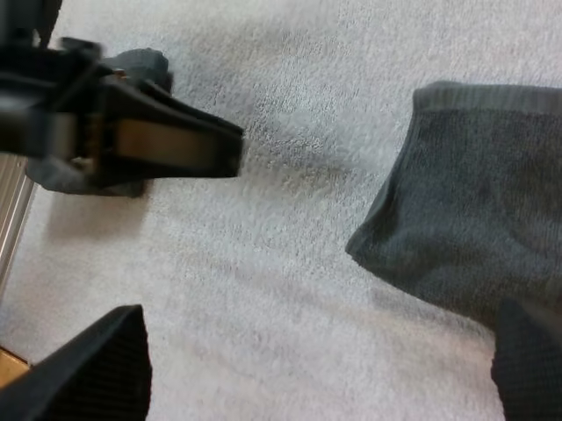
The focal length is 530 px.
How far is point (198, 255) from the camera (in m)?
0.470
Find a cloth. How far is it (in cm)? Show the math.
Position in the image: (461, 230)
Edge pixels: (454, 83), (454, 310)
Size in pixels = 310 - 83 = 227 px
True size: about 15.5 cm
Depth = focal length * true size / size in pixels = 530 * 15.5 / 227 = 36.2 cm
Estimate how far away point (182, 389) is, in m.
0.445
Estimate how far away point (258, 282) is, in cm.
43.0
